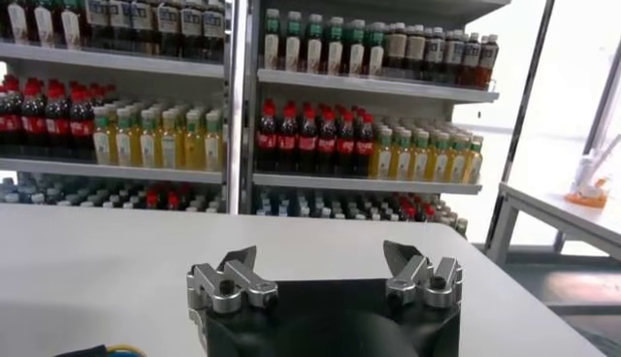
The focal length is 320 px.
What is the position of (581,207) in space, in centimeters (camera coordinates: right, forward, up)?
(77.4, 91.3, -6.6)

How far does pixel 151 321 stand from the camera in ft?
1.11

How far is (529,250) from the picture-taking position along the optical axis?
2.13 meters

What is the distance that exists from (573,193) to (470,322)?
866mm

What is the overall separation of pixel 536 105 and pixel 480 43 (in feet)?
3.28

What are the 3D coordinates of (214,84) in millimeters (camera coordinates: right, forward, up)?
(-422, 1373, 427)

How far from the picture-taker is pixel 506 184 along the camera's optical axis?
3.534 ft

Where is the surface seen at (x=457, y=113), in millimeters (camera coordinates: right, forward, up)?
(700, 1547, 341)

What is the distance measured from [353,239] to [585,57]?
6.869 feet

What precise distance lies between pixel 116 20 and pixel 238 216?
84.6 centimetres

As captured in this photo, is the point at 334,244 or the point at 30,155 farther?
the point at 30,155

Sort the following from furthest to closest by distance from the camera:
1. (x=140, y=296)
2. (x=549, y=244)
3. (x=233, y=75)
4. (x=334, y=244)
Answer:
(x=549, y=244)
(x=233, y=75)
(x=334, y=244)
(x=140, y=296)

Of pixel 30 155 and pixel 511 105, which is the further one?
pixel 511 105

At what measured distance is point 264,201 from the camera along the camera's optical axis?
1299mm

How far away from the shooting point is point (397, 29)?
1110mm

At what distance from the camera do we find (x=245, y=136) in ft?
3.35

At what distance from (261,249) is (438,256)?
0.29m

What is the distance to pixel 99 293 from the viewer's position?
37.2 centimetres

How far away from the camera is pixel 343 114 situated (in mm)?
1191

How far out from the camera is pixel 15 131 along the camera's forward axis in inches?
40.55

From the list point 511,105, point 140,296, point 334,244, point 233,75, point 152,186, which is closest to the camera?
point 140,296

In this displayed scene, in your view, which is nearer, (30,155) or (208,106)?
(30,155)

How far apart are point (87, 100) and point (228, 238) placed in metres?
0.89
